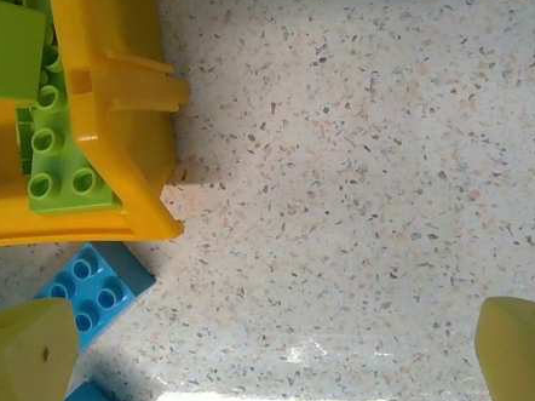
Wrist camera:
the yellow bin located at (109, 93) horizontal offset from tool tip ... left: 4.7 centimetres
forward distance from the fingertips along the approach axis to the yellow bin located at (109, 93) ... 6.0 centimetres
